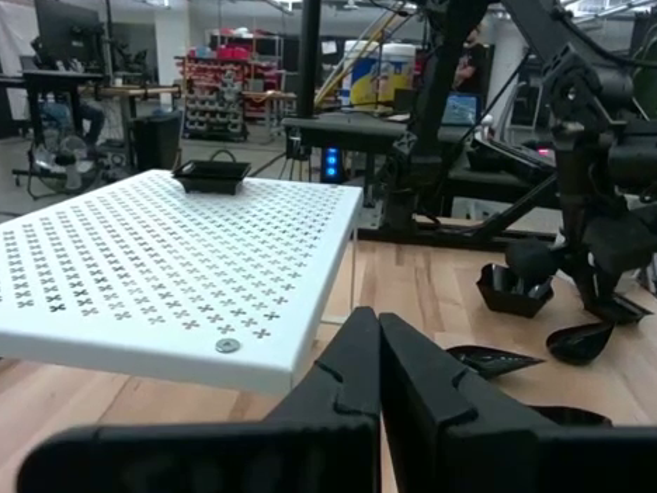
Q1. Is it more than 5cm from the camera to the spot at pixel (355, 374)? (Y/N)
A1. Y

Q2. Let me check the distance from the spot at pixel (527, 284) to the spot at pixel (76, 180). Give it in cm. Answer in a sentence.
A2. The real-world distance between the spot at pixel (527, 284) and the spot at pixel (76, 180) is approximately 355.1cm.

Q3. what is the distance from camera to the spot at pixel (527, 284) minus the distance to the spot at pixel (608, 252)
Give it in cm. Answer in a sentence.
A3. How much farther the spot at pixel (527, 284) is than the spot at pixel (608, 252) from the camera: 9.0cm.

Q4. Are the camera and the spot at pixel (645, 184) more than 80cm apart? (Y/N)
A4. N

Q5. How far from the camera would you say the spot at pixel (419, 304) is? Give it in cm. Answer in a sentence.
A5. The camera sees the spot at pixel (419, 304) at a depth of 56.3cm.

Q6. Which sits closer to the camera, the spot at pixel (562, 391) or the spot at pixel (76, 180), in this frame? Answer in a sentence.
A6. Between the spot at pixel (562, 391) and the spot at pixel (76, 180), the lens is nearest to the spot at pixel (562, 391).

